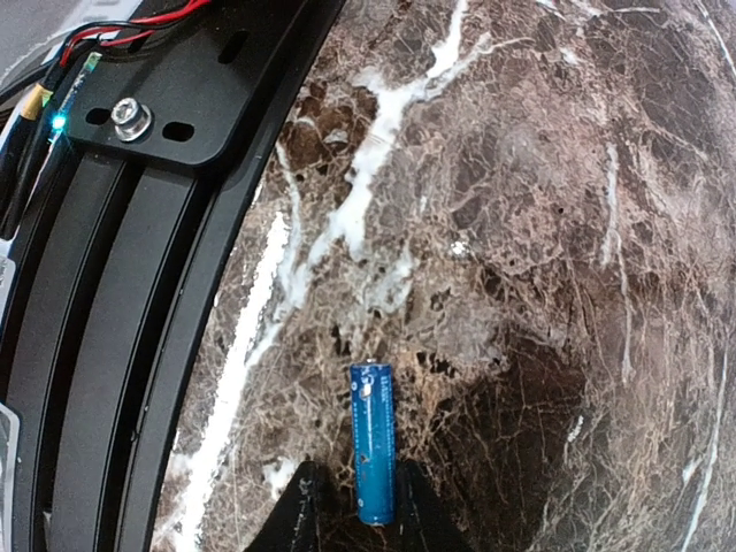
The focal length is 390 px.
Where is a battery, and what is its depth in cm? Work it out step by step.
Position in the image: (372, 388)
Edges: (354, 444), (395, 442)
Size in the image = sqrt((395 - 354)^2 + (444 - 442)^2) = 41 px
Actual size ≈ 1.0 cm
Depth = focal length * actual size / size in the image = 390 * 1.0 / 41 = 9.5 cm
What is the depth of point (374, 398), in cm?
9.6
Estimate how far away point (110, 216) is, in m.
0.109
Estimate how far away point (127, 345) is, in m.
0.100
